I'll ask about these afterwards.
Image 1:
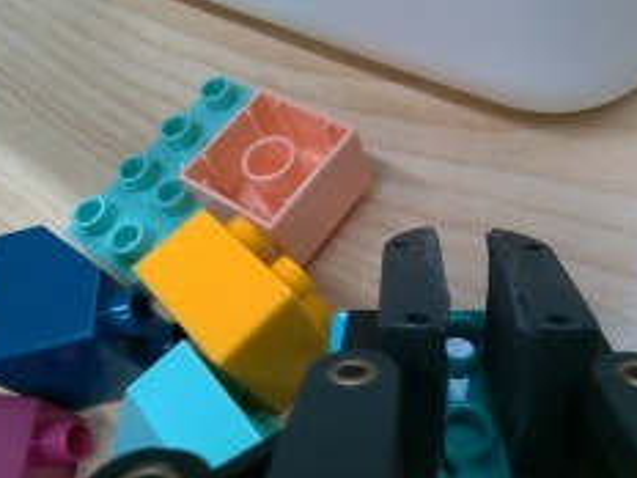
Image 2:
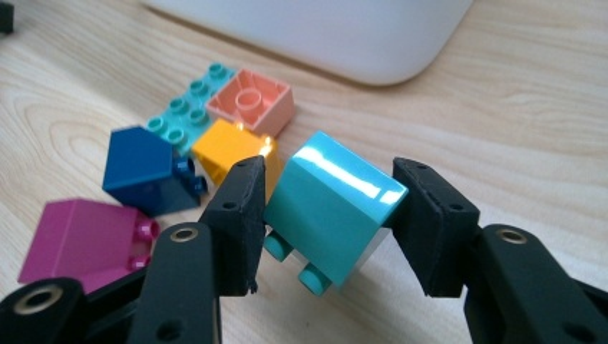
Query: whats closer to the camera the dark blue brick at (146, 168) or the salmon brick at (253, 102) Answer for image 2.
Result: dark blue brick
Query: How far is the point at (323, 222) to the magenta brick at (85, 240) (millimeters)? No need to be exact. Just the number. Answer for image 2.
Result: 94
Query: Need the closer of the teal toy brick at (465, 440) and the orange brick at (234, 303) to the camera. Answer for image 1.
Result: teal toy brick
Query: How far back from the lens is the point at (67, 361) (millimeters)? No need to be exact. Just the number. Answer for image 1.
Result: 128
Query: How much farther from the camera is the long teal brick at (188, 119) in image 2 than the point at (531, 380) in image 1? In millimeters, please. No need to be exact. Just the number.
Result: 94
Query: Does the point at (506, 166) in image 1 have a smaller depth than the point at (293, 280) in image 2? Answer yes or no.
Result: no
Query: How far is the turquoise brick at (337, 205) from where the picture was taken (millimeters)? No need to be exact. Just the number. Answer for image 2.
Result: 84
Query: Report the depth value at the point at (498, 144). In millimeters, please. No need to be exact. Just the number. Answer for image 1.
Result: 154
